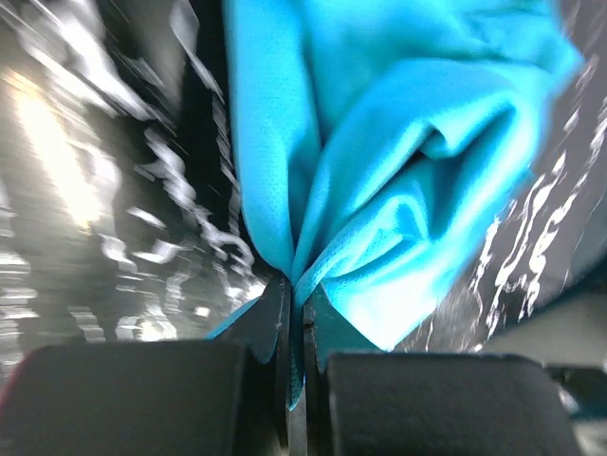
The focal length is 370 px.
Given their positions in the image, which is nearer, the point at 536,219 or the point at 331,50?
the point at 331,50

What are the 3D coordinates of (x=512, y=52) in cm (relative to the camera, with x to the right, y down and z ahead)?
(10.1, -8.7, 17.8)

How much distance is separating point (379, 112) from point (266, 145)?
0.045 metres

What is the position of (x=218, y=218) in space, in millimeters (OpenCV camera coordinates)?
(-43, -6, 185)

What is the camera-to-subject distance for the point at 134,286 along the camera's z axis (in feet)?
0.609

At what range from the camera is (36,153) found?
0.139 metres

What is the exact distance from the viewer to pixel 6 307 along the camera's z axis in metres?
0.164

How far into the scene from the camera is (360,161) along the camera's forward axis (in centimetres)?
13.7

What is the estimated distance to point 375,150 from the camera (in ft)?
0.443

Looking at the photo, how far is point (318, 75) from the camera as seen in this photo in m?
0.151

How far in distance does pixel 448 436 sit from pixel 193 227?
0.166 metres

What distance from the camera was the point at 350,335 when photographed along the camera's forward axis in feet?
0.276

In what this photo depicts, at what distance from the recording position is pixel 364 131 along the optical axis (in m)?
0.140

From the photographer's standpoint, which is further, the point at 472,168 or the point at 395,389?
the point at 472,168

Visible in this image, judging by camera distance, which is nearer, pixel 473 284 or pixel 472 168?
pixel 472 168

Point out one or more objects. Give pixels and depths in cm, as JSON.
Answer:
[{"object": "cloth", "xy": [398, 142], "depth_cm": 13.2}]

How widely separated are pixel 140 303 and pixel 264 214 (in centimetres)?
9.7

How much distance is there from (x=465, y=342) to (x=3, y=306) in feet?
1.217
